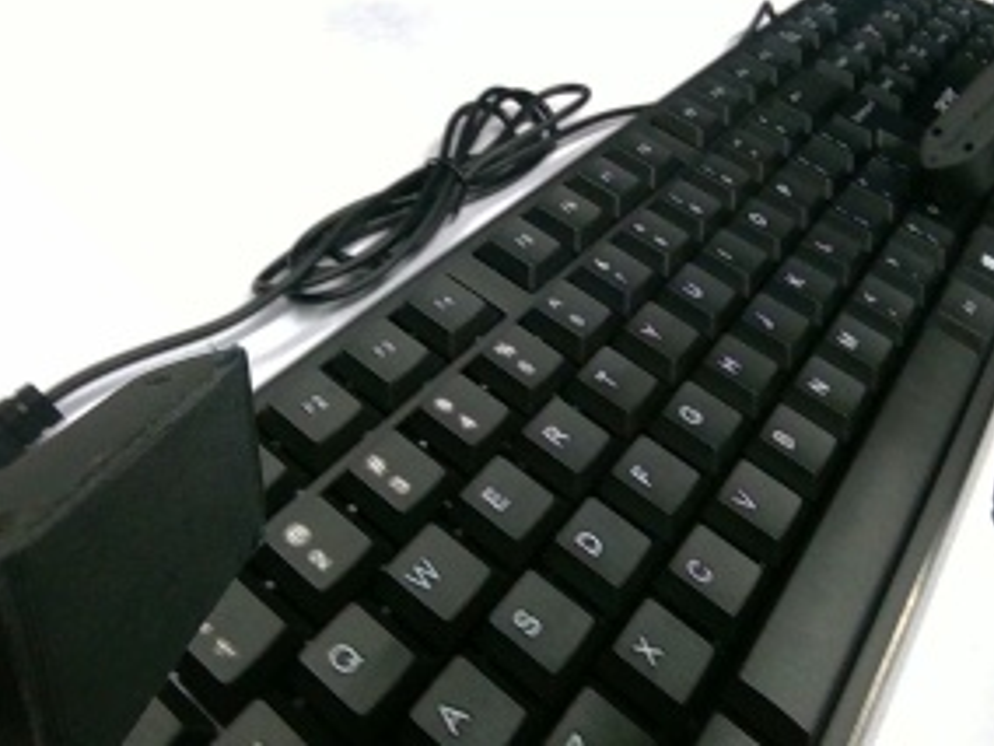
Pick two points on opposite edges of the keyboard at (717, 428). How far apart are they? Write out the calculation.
Physical span ≈ 13.4 cm
Edges: (377, 302), (948, 514)
Span in pixels = √((948 − 377)² + (514 − 302)²) = 609 px
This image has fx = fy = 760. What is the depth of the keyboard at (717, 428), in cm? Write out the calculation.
Distance from the camera = focal length × physical span / span in pixels = 760 × 13.4 / 609 = 16.7 cm
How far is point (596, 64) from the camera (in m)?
0.298
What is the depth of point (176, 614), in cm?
7.2
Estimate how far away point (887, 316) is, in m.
0.193
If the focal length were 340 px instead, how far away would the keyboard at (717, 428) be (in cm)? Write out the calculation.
Distance from the camera = focal length × physical span / span in pixels = 340 × 13.4 / 609 = 7.5 cm
